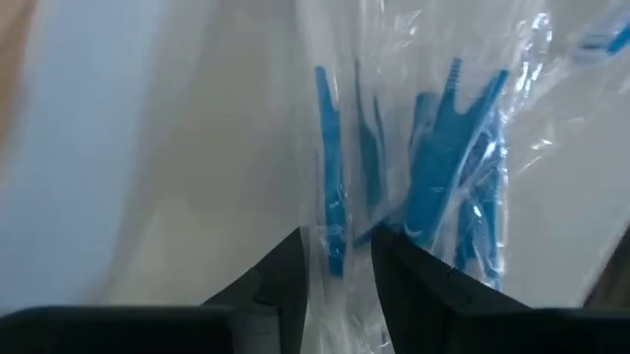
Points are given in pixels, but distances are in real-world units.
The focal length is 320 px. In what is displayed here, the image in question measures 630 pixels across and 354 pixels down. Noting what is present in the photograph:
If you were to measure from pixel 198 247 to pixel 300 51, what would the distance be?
83 millimetres

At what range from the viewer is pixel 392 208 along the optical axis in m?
0.116

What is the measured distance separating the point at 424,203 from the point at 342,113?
4.4 centimetres

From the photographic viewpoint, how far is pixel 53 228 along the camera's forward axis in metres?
0.108

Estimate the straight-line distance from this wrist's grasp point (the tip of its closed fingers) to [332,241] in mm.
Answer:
9

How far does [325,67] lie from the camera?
11.5 centimetres

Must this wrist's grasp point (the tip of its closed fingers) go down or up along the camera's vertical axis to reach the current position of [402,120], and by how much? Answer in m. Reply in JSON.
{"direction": "up", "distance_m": 0.041}

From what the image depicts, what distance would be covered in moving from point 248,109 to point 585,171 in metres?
0.178

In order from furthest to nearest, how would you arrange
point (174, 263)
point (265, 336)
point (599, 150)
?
point (599, 150) > point (174, 263) > point (265, 336)

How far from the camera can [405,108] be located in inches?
4.63

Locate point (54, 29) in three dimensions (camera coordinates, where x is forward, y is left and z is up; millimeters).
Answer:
(93, 77, 44)

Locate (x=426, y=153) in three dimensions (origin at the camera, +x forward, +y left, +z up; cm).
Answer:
(11.6, -4.0, 1.0)

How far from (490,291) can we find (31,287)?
14.5 centimetres

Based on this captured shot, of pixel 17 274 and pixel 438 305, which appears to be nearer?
pixel 438 305

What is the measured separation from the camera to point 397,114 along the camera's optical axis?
11.7 cm

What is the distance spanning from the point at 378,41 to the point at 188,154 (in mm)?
80

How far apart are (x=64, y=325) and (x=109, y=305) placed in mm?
111

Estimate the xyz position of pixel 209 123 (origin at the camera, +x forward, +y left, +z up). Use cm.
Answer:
(11.2, 3.8, 2.0)

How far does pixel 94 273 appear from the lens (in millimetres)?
116

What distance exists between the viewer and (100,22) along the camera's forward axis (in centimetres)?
9.5

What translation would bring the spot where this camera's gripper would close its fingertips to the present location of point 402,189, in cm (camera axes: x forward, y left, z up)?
(0.7, -2.1, 1.6)

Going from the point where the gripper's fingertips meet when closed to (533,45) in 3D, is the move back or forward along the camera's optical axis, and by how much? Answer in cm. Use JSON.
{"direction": "forward", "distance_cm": 2.8}

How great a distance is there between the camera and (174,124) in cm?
10.9

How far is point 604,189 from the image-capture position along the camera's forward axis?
0.173 m

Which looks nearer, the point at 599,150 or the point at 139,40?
the point at 139,40

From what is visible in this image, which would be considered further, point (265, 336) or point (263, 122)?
point (263, 122)

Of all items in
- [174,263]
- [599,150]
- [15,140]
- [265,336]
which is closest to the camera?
[265,336]
